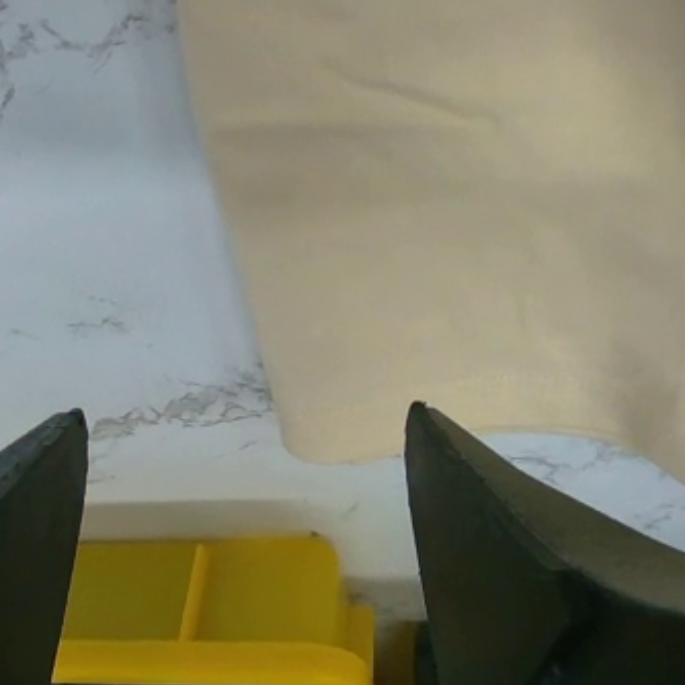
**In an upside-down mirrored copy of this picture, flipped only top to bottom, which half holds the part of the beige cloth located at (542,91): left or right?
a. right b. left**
a

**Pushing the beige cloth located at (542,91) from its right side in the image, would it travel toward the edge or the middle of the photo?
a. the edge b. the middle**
b

